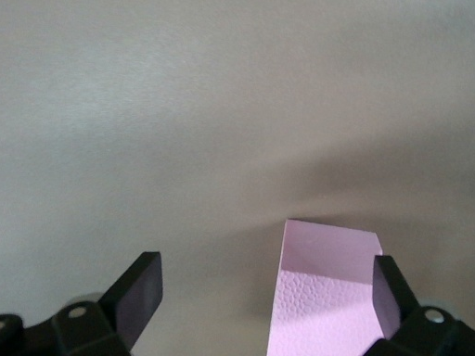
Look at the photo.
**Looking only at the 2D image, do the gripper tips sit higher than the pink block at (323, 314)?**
Yes.

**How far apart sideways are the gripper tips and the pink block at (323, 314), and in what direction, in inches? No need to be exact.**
For the pink block at (323, 314): 1 in right.

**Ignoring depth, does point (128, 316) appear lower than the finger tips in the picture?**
Yes.

